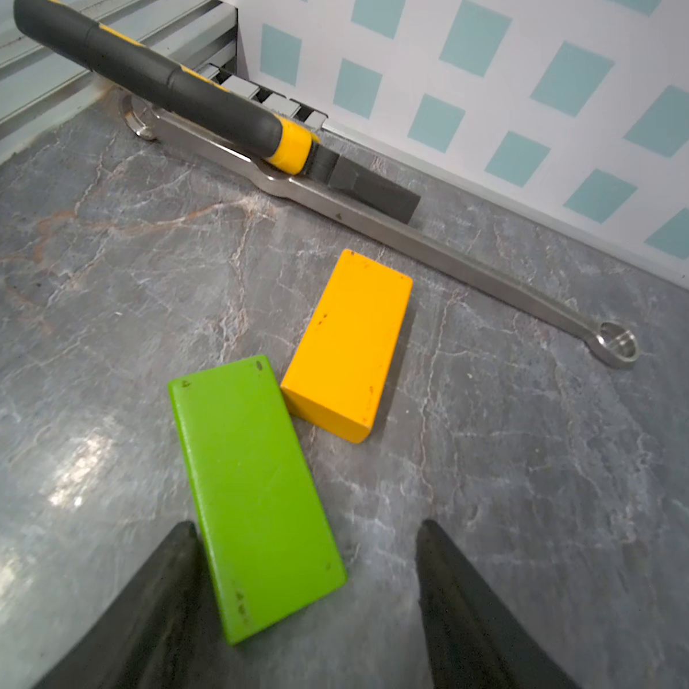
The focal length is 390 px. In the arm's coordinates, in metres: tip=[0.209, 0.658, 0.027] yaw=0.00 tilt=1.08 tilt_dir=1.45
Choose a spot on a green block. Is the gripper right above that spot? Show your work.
Green block: pixel (253, 495)
Where the gripper would land: (310, 554)
Offset right in the image ≈ -0.015 m
Offset up in the image ≈ 0.011 m
Image right, in the arm's axes = (cos(yaw), sin(yaw)) = (cos(0.00), sin(0.00)) = (1.000, 0.000)
Image up, in the arm's axes = (-sin(yaw), cos(yaw)) = (0.000, 1.000)
Move = offset right × image right + offset up × image up = -0.015 × (1.000, 0.000) + 0.011 × (0.000, 1.000) = (-0.015, 0.011) m
Goal = tip + move = (0.209, 0.658) + (-0.015, 0.011) = (0.194, 0.669) m
Length of the move = √((-0.015)² + 0.011²) = 0.019 m
Lined up (within 0.02 m)? 0.019 < 0.02, so yes
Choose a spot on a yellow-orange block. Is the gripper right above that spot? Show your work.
Yellow-orange block: pixel (348, 344)
Where the gripper would land: (310, 554)
Offset right in the image ≈ 0.011 m
Offset up in the image ≈ 0.056 m
Image right, in the arm's axes = (cos(yaw), sin(yaw)) = (cos(0.00), sin(0.00)) = (1.000, 0.000)
Image up, in the arm's axes = (-sin(yaw), cos(yaw)) = (0.000, 1.000)
Move = offset right × image right + offset up × image up = 0.011 × (1.000, 0.000) + 0.056 × (0.000, 1.000) = (0.011, 0.056) m
Goal = tip + move = (0.209, 0.658) + (0.011, 0.056) = (0.220, 0.714) m
Length of the move = √(0.011² + 0.056²) = 0.057 m
Lined up (within 0.02 m)? 0.057 ≥ 0.02, so no
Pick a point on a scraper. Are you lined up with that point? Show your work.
Scraper: pixel (183, 90)
Where the gripper would land: (310, 554)
Offset right in the image ≈ -0.056 m
Offset up in the image ≈ 0.144 m
Image right, in the arm's axes = (cos(yaw), sin(yaw)) = (cos(0.00), sin(0.00)) = (1.000, 0.000)
Image up, in the arm's axes = (-sin(yaw), cos(yaw)) = (0.000, 1.000)
Move = offset right × image right + offset up × image up = -0.056 × (1.000, 0.000) + 0.144 × (0.000, 1.000) = (-0.056, 0.144) m
Goal = tip + move = (0.209, 0.658) + (-0.056, 0.144) = (0.153, 0.802) m
Length of the move = √((-0.056)² + 0.144²) = 0.155 m
Lined up (within 0.02 m)? 0.155 ≥ 0.02, so no
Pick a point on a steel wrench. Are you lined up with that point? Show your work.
Steel wrench: pixel (451, 263)
Where the gripper would land: (310, 554)
Offset right in the image ≈ 0.061 m
Offset up in the image ≈ 0.104 m
Image right, in the arm's axes = (cos(yaw), sin(yaw)) = (cos(0.00), sin(0.00)) = (1.000, 0.000)
Image up, in the arm's axes = (-sin(yaw), cos(yaw)) = (0.000, 1.000)
Move = offset right × image right + offset up × image up = 0.061 × (1.000, 0.000) + 0.104 × (0.000, 1.000) = (0.061, 0.104) m
Goal = tip + move = (0.209, 0.658) + (0.061, 0.104) = (0.270, 0.762) m
Length of the move = √(0.061² + 0.104²) = 0.121 m
Lined up (within 0.02 m)? 0.121 ≥ 0.02, so no
